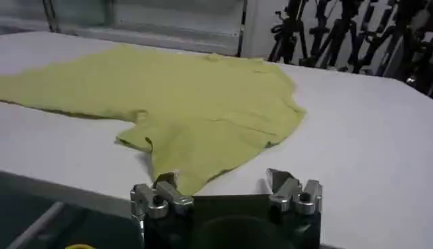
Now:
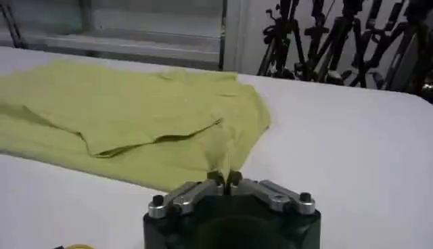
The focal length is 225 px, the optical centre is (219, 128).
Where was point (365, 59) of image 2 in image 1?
[359, 57]
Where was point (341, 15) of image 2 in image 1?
[340, 17]
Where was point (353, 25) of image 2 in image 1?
[350, 27]
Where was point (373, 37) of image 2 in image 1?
[367, 38]
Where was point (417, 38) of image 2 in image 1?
[403, 39]
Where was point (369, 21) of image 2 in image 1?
[363, 24]
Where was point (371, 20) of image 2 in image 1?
[365, 23]
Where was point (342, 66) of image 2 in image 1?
[339, 62]
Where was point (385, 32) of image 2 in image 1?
[377, 34]
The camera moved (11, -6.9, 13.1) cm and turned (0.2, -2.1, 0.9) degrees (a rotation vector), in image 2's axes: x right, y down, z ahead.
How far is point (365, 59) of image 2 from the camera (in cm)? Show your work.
Match in image 1: (359, 57)
Lens distortion: small
Corrected for the turn = (359, 57) rotated by (-0.2, 2.1, -0.9) degrees = (369, 54)
Shift in y = 54 - 59 = -5 px, too small to triangulate
Depth by eye: about 112.9 cm
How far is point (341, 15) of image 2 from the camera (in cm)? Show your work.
Match in image 1: (340, 17)
Lens distortion: small
Corrected for the turn = (340, 17) rotated by (-0.2, 2.1, -0.9) degrees = (349, 14)
Shift in x = 349 - 341 = 8 px, too small to triangulate
Depth by eye: about 100.6 cm
